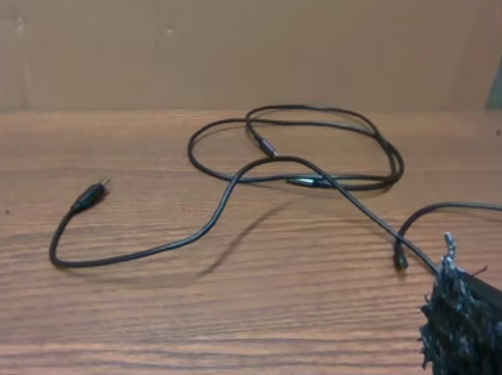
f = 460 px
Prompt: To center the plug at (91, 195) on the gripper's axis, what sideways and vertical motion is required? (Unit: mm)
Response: 113mm left, 168mm down

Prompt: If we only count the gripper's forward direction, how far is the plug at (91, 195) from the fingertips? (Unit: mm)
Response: 287mm

